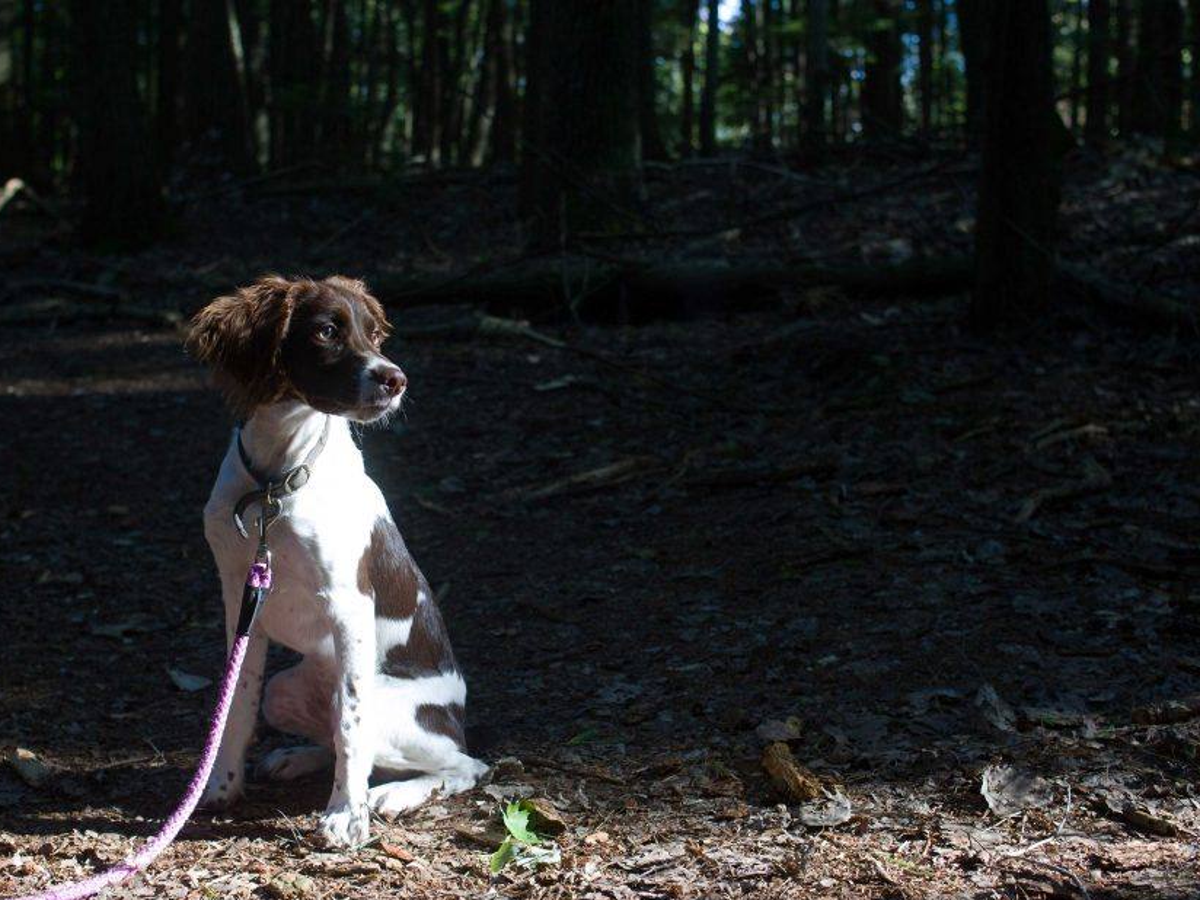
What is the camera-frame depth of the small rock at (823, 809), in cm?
411.7
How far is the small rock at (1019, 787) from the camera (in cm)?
412.5
